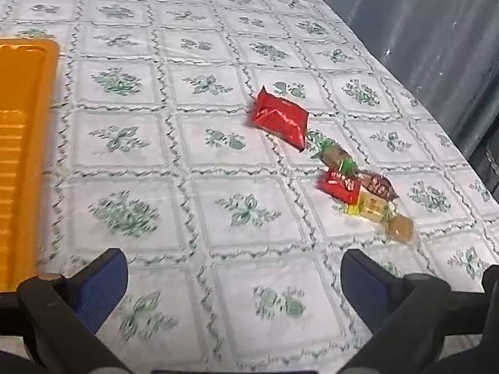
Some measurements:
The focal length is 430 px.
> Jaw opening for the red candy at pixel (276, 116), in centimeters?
Looks like 3.8 centimeters.
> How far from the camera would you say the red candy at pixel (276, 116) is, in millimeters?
The camera is 426 millimeters from the red candy at pixel (276, 116).
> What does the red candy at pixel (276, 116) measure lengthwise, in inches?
Around 2.3 inches, longest side.
